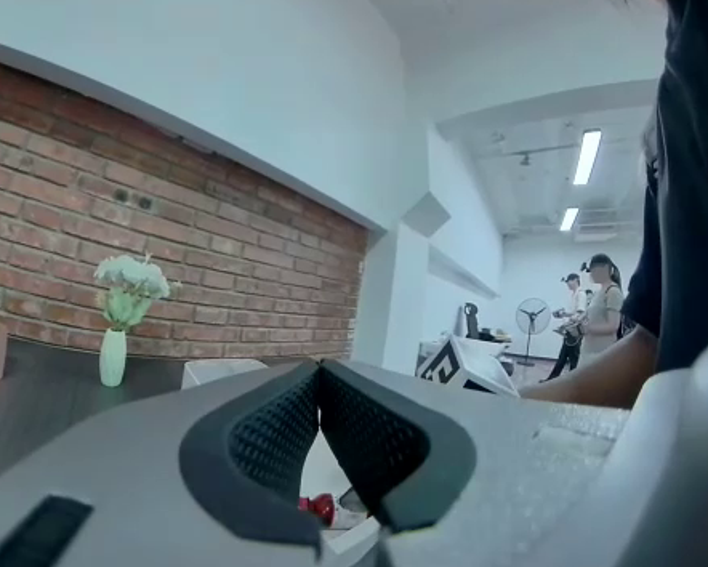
**in the picture how much farther away the spot at pixel (438, 247) is than the spot at pixel (470, 90)
A. 76.6 cm
B. 42.0 cm
C. 23.0 cm
D. 139.8 cm**
A.

**More than 600 cm between the camera and the spot at pixel (462, 293)?
A. No
B. Yes**
A.

**Which is nearest the camera out of the spot at pixel (354, 104) and the spot at pixel (522, 141)?
A. the spot at pixel (522, 141)
B. the spot at pixel (354, 104)**
B.

**How far is the spot at pixel (300, 178) from me, looking through this camera?
A. 7.6 cm
B. 79.3 cm
C. 16.6 cm
D. 36.3 cm**
B.

**Tell me the distance from the viewpoint to the spot at pixel (359, 407).
A. 15.3 cm
B. 5.4 cm
C. 9.1 cm**
C.

